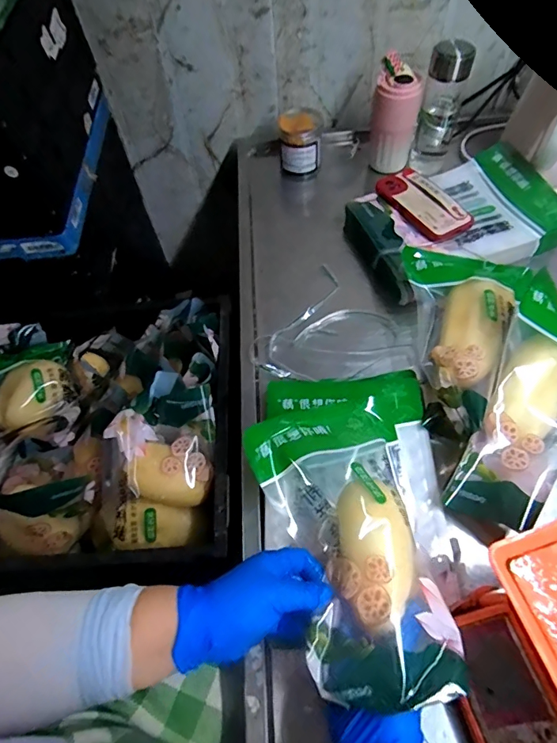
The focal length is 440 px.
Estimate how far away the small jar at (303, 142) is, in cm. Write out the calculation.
Edges: (300, 108), (300, 176)
True size ≈ 12.7 cm
Size in pixels = 176 − 108 = 68 px
Depth = focal length × true size ÷ size in pixels = 440 × 12.7 ÷ 68 = 82.2 cm
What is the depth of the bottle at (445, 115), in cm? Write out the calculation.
Edges: (458, 38), (423, 174)
True size ≈ 24.3 cm
Size in pixels = √((458 − 423)² + (174 − 38)²) = 140 px
Depth = focal length × true size ÷ size in pixels = 440 × 24.3 ÷ 140 = 76.4 cm
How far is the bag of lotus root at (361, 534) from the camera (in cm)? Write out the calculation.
Edges: (325, 380), (386, 713)
True size ≈ 35.8 cm
Size in pixels = √((386 − 325)² + (713 − 380)²) = 339 px
Depth = focal length × true size ÷ size in pixels = 440 × 35.8 ÷ 339 = 46.5 cm
